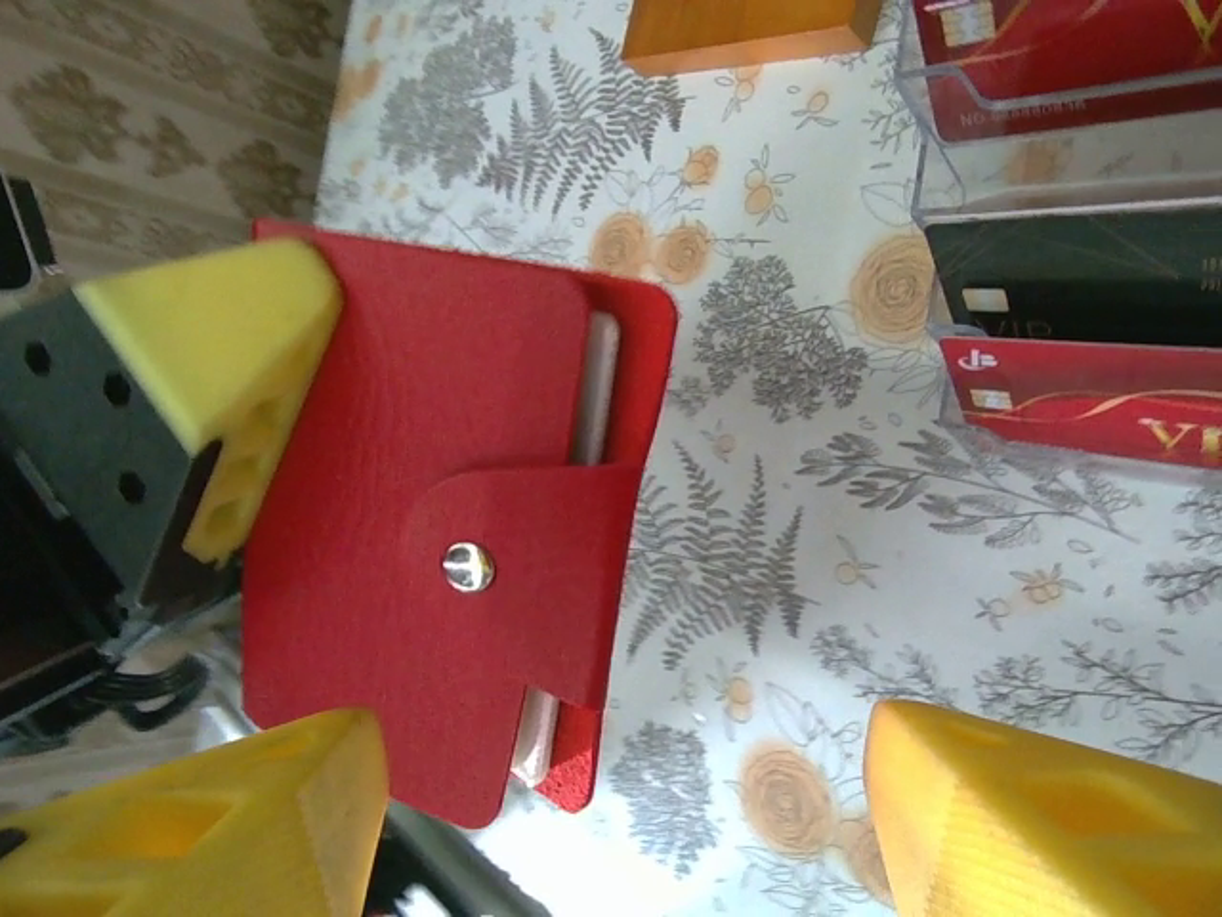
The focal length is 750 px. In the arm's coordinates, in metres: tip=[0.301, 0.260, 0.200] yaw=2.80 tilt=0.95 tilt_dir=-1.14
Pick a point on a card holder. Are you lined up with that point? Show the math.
Card holder: at (438, 554)
Going straight down, the gripper lands at: (1048, 647)
Offset right in the picture: about -0.053 m
Offset up in the picture: about 0.026 m
Picture right, in the arm's axes = (cos(yaw), sin(yaw)) = (cos(2.80), sin(2.80)) = (-0.942, 0.335)
Picture up, in the arm's axes = (-sin(yaw), cos(yaw)) = (-0.335, -0.942)
Move = offset right * picture right + offset up * picture up = -0.053 * (-0.942, 0.335) + 0.026 * (-0.335, -0.942) = (0.041, -0.042) m
Target = tip + move = (0.301, 0.260) + (0.041, -0.042) = (0.342, 0.218) m
Distance to move = sqrt(0.041^2 + (-0.042)^2) = 0.059 m
Lined up (within 0.02 m)? 0.059 >= 0.02, so no
